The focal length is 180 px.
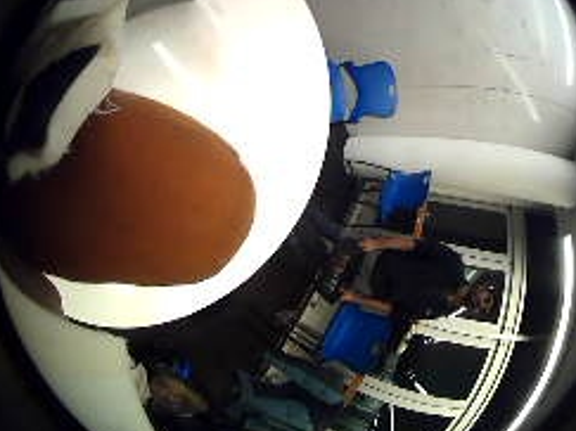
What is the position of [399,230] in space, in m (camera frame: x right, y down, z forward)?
(1.690, 0.277, 2.406)

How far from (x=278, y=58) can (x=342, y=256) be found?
0.922m

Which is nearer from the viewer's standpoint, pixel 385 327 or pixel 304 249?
pixel 385 327

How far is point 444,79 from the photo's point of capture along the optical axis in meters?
0.868

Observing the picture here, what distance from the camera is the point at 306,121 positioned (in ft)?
1.684

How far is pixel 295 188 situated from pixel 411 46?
5.447 ft

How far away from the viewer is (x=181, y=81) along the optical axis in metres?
0.251

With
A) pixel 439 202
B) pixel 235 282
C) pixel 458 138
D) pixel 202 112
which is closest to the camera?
pixel 202 112

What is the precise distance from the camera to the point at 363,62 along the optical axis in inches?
48.44

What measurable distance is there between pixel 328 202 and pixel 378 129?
1.106 metres

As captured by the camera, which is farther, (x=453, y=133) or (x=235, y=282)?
(x=453, y=133)

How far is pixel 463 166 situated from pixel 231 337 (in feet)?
8.626

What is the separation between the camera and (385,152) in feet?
5.345

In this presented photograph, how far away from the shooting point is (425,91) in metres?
1.089

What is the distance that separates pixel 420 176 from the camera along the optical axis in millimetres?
1194

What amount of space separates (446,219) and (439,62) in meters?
2.367

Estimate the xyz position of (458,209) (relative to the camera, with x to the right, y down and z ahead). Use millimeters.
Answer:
(2677, -3, 2032)

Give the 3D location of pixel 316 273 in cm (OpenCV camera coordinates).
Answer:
(29.5, 63.1, 186.7)

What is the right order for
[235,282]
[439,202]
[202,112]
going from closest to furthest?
[202,112] → [235,282] → [439,202]

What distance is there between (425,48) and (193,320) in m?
2.647

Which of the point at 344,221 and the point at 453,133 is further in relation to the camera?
the point at 344,221

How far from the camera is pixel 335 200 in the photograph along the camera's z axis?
7.046 ft

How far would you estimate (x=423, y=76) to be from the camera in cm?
99.0
